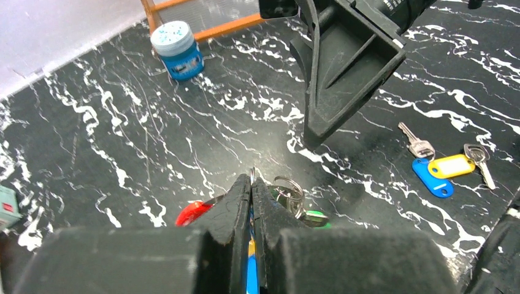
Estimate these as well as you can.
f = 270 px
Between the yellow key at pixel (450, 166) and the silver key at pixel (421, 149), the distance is 3.3cm.
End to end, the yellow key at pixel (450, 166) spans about 4.8cm.
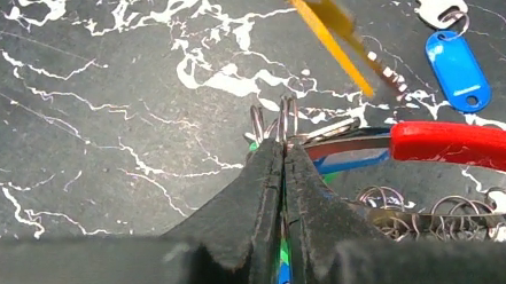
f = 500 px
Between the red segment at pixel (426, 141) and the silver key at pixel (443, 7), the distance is 15.6cm.
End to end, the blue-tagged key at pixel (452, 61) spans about 4.7cm.
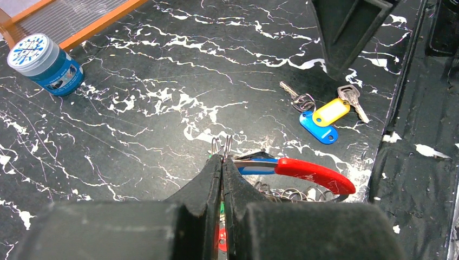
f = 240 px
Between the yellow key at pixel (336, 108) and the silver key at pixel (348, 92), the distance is 2.9cm.
